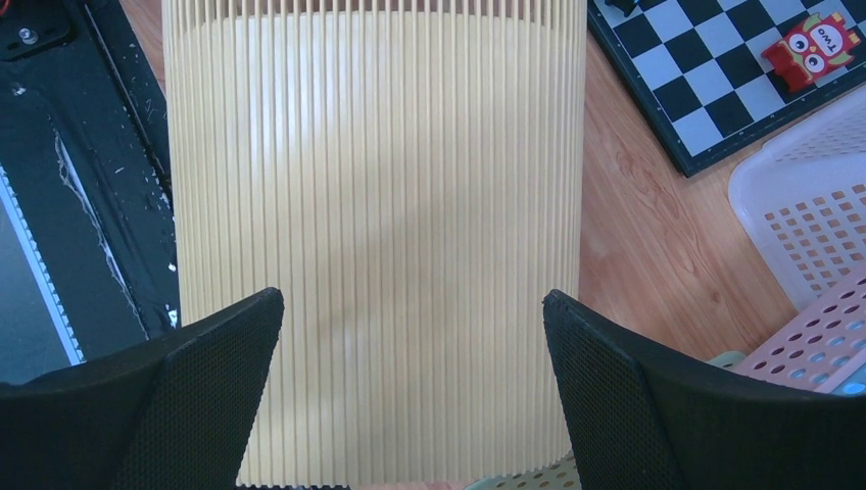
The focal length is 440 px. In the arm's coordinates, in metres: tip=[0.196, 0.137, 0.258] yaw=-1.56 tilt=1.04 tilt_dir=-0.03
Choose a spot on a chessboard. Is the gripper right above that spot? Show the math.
Chessboard: at (683, 48)
Where the gripper would land: (409, 303)
Gap right in the picture: about 0.262 m
Gap up in the picture: about 0.246 m
Picture right, in the arm's axes = (cos(yaw), sin(yaw)) = (cos(-1.56), sin(-1.56)) = (0.011, -1.000)
Picture up, in the arm's axes = (-sin(yaw), cos(yaw)) = (1.000, 0.011)
Move = gap right * picture right + gap up * picture up = 0.262 * (0.011, -1.000) + 0.246 * (1.000, 0.011) = (0.249, -0.259) m
Target = tip + move = (0.196, 0.137) + (0.249, -0.259) = (0.445, -0.122) m
Distance to move = sqrt(0.249^2 + (-0.259)^2) = 0.359 m
Lined up (within 0.02 m)? 0.359 >= 0.02, so no
